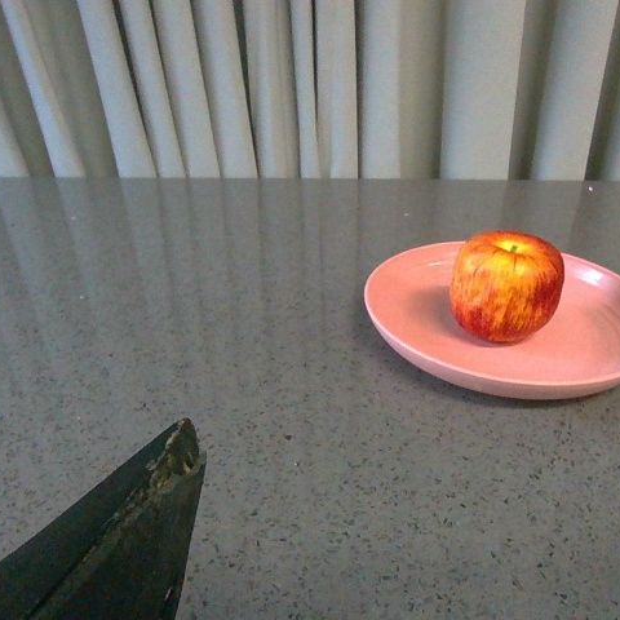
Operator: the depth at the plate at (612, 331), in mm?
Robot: 348 millimeters
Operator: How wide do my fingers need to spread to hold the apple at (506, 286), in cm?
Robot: 6.6 centimeters
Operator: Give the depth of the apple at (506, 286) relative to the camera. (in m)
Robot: 0.303 meters
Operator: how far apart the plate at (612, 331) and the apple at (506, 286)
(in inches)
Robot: 4.0 inches
